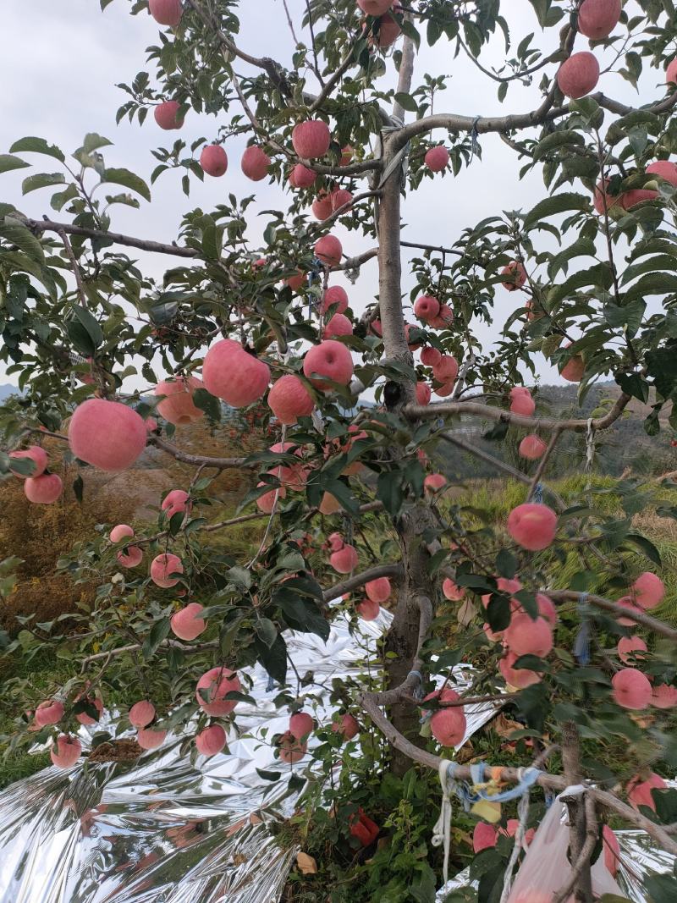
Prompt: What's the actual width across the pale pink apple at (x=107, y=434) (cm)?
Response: 8.5

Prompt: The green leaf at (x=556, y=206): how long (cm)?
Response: 8.9

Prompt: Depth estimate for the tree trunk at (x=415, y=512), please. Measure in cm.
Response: 138.4

